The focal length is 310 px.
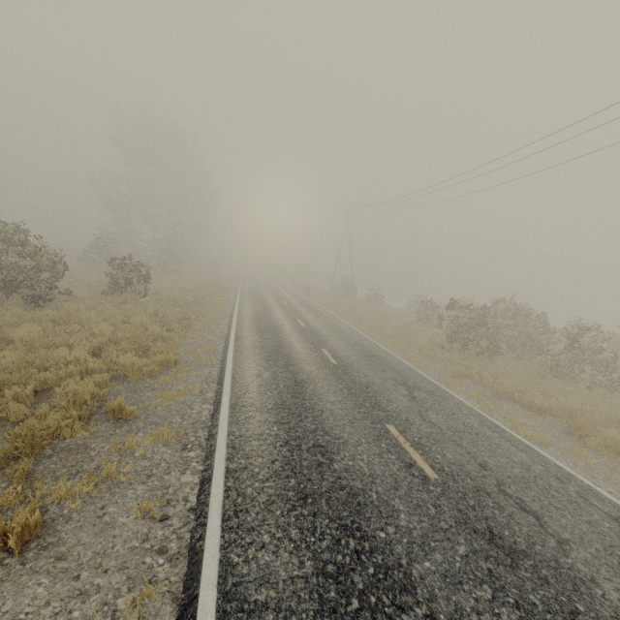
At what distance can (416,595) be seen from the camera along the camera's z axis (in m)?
3.33

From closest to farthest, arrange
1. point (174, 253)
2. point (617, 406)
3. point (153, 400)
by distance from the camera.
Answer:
1. point (153, 400)
2. point (617, 406)
3. point (174, 253)

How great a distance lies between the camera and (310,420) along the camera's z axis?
6719mm

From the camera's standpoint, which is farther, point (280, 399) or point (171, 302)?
point (171, 302)

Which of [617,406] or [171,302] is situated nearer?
[617,406]

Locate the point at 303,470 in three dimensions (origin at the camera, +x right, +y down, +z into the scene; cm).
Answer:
(-10, 264, 510)

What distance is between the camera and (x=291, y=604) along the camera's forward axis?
3.10 meters

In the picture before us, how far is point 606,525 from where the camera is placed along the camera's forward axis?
4992mm

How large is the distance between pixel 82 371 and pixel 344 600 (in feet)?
24.3

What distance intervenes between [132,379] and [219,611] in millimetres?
6085

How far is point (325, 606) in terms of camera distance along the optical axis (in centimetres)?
311

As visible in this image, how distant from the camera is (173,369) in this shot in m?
8.89

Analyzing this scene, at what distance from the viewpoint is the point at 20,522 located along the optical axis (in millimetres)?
3393

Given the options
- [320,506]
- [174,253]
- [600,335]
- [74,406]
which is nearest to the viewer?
[320,506]

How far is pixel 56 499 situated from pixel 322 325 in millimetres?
14635

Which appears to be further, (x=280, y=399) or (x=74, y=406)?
(x=280, y=399)

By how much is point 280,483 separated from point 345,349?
8835 mm

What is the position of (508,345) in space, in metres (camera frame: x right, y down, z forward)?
(12.14, 2.17, 19.00)

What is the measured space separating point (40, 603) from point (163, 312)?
12.0 metres

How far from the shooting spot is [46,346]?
8.66 metres

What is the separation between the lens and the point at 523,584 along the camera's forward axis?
11.9 feet
